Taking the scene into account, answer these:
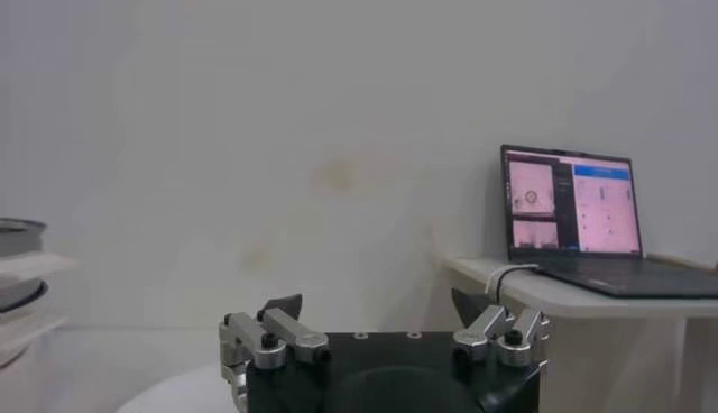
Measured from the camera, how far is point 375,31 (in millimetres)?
774

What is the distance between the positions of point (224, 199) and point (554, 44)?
83.1 centimetres

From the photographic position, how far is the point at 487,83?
837 millimetres

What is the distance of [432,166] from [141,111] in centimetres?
58.8

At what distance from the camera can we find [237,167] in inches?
28.50

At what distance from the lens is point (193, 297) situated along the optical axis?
715mm

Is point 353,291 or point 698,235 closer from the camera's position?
point 353,291

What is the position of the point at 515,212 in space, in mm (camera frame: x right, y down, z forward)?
(330, -1, 793)

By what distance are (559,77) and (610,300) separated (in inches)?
23.18

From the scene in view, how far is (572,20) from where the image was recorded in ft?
2.884

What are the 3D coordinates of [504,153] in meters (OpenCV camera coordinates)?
(0.317, -0.134, 0.822)

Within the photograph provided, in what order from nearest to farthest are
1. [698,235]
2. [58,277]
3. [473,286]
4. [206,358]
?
[206,358]
[58,277]
[473,286]
[698,235]

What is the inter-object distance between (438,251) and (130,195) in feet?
2.074

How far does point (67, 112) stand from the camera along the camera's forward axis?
667 mm

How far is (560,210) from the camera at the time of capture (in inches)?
32.35

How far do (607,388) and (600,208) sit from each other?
47.6 cm

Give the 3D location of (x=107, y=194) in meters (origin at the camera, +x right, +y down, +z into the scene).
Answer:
(-0.475, -0.034, 0.683)

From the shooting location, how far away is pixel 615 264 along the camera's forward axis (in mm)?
755

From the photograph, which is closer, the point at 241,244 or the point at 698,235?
the point at 241,244

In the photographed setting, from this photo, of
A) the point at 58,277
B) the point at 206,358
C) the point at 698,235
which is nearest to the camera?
the point at 206,358

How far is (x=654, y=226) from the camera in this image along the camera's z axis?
959 millimetres

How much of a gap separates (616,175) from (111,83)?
110.8 cm
